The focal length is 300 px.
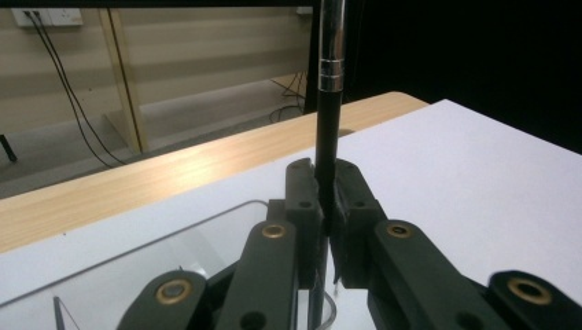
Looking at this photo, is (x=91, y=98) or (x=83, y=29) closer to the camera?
(x=83, y=29)

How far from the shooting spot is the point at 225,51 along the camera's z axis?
1446 millimetres

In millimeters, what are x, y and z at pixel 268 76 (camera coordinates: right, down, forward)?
(-132, -508, 1705)

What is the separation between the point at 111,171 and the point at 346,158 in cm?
27.1

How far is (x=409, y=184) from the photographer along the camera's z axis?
0.334 meters

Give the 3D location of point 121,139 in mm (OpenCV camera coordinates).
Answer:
(-864, -130, 1507)

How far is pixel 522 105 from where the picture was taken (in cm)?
86.9

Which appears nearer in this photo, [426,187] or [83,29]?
[426,187]

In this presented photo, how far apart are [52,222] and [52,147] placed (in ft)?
4.806

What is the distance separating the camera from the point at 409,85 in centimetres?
119.1

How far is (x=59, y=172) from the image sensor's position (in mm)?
1283

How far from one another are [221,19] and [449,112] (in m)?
1.172

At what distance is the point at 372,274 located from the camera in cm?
7.6

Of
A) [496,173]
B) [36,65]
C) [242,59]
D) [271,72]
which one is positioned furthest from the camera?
[271,72]

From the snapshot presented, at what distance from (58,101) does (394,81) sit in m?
1.299

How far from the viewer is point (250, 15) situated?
4.711 feet

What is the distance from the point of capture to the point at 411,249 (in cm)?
6.4
